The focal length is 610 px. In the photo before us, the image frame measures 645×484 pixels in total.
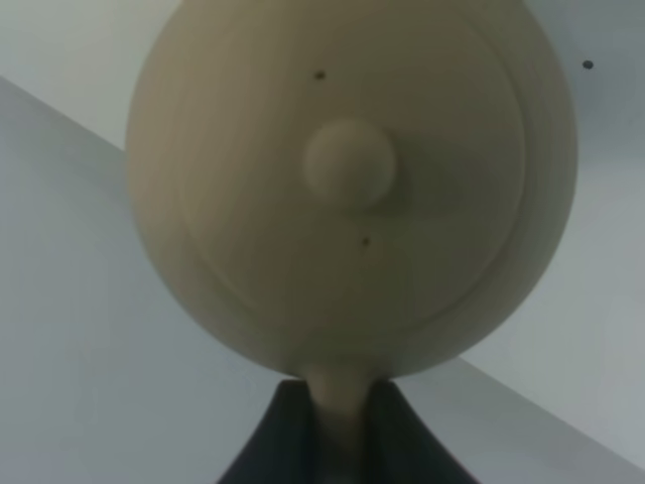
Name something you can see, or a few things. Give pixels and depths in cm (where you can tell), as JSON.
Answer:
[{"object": "loop handle", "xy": [338, 398]}, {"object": "brown teapot", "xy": [353, 182], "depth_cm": 9.2}]

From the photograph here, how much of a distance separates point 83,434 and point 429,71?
28.6cm

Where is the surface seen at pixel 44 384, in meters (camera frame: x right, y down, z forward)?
(-0.138, 0.073, 0.309)

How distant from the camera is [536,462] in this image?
35.4cm

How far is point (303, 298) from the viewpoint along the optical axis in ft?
0.312

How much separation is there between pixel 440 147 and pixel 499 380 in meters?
0.262

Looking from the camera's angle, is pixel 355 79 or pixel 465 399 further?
pixel 465 399

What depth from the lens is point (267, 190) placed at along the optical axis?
0.092 m

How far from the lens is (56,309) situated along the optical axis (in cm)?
31.2

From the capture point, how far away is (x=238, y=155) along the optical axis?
0.092 m

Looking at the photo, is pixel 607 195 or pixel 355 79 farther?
pixel 607 195

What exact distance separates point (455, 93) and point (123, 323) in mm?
265

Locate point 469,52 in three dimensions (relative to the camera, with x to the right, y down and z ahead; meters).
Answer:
(0.023, -0.029, 0.095)

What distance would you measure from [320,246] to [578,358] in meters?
0.241

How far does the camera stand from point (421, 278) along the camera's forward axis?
9.8 centimetres

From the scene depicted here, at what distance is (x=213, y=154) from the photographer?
0.305 feet

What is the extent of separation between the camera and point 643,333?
0.267 metres

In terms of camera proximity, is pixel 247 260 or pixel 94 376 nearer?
pixel 247 260
